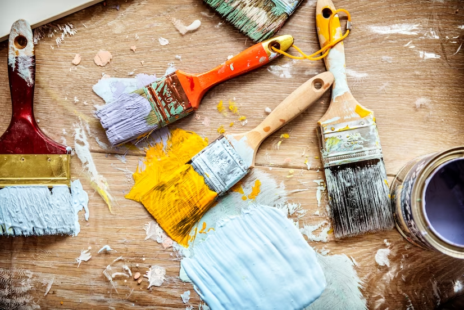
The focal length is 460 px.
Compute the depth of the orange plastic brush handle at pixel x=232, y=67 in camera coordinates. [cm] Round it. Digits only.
48
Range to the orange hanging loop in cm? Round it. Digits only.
49
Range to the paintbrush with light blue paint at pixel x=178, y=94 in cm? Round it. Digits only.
48
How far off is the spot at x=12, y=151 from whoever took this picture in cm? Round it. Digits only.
48
